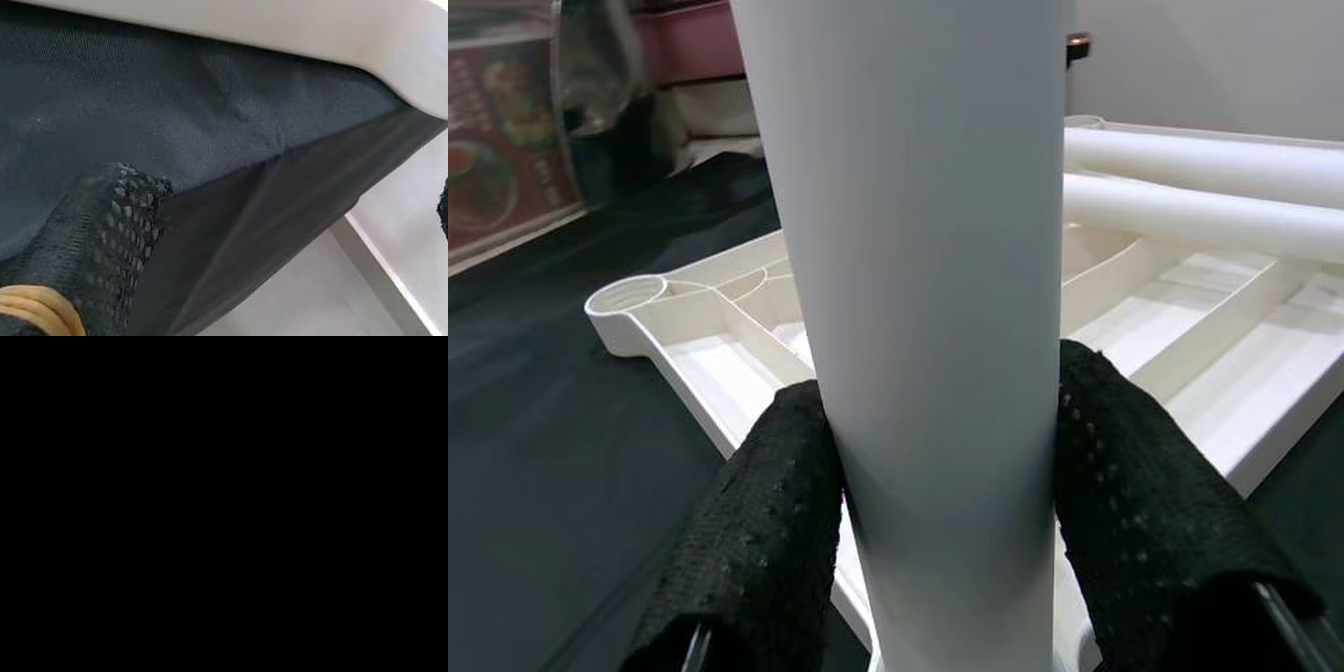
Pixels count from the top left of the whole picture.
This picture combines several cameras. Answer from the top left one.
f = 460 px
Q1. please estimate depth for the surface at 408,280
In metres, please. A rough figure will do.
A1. 0.84m

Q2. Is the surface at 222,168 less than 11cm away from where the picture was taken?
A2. nope

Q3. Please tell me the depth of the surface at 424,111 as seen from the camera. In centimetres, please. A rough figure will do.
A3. 27cm

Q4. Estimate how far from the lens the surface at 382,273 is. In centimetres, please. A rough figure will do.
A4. 85cm

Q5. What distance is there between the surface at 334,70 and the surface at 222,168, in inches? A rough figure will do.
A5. 4in

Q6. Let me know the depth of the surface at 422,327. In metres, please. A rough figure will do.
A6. 0.83m

